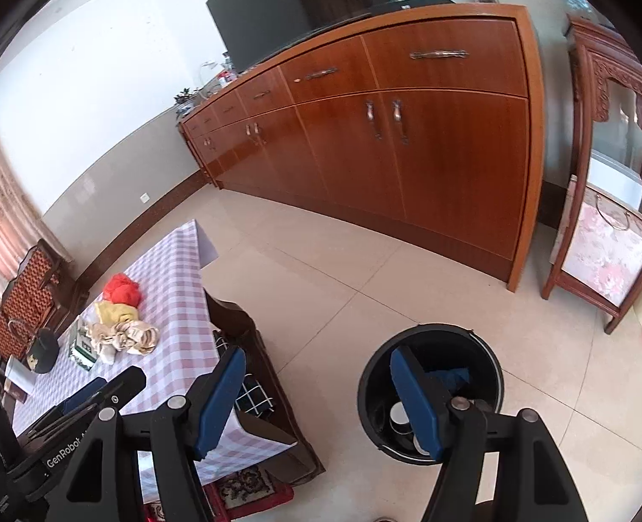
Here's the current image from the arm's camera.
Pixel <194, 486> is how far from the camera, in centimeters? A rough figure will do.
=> About 4 centimeters.
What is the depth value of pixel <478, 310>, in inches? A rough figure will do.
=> Close to 26 inches.
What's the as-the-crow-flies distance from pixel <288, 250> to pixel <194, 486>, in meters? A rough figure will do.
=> approx 1.12 meters
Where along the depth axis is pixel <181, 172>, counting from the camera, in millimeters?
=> The depth is 2364 millimeters.
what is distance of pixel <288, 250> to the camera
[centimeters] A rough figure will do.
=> Estimated at 115 centimeters.
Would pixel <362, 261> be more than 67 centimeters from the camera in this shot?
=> Yes
